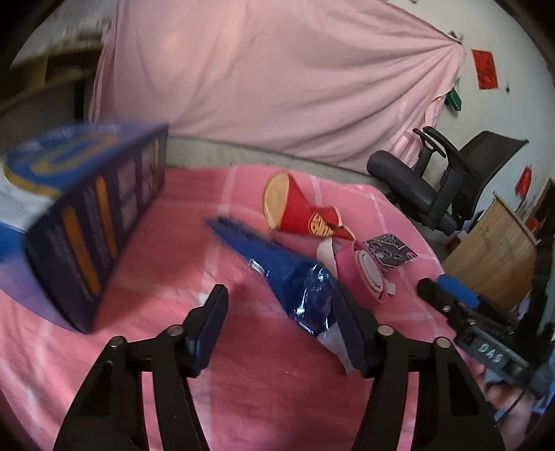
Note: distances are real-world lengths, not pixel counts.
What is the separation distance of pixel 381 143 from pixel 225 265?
1.160 meters

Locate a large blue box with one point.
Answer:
(93, 215)

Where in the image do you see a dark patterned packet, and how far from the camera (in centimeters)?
(390, 255), 21.6 centimeters

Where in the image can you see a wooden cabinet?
(496,250)

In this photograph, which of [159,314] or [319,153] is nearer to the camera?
[159,314]

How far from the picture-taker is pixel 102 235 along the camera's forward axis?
8.7 cm

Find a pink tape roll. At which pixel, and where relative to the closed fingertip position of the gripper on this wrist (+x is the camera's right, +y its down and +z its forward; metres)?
(360, 273), offset (0.059, -0.006, 0.013)

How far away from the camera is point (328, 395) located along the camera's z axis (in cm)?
9.5

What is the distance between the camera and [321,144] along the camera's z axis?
101.1cm

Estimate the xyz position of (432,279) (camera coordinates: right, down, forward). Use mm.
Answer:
(199, 59, 218)

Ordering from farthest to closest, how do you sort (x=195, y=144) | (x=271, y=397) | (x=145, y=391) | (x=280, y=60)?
(x=195, y=144) > (x=280, y=60) > (x=271, y=397) > (x=145, y=391)

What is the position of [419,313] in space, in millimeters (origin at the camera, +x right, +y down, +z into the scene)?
(140, 79, 167)

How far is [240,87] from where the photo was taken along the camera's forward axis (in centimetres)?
79.6

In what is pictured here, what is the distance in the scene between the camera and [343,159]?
106.3cm

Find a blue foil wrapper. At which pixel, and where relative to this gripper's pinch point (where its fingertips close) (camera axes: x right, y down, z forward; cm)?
(291,277), offset (0.8, -0.9, -0.6)

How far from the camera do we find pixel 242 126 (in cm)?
93.4

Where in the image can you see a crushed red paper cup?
[295, 211]

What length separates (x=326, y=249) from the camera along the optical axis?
16.5 cm

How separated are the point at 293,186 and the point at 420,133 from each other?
100.7cm

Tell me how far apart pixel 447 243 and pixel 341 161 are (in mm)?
1435

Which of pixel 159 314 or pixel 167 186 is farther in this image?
pixel 167 186

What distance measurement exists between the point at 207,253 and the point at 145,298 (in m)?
0.055

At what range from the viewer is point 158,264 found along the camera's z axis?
0.125 meters
